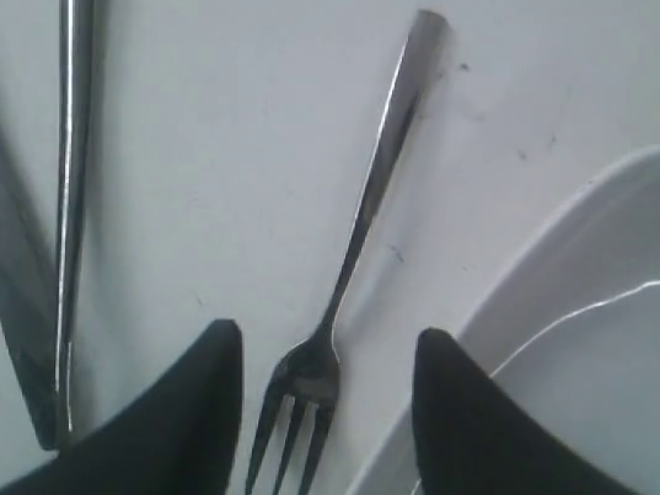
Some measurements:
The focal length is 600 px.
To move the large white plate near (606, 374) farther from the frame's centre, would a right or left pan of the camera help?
left
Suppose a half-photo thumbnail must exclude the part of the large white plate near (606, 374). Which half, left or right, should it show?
left
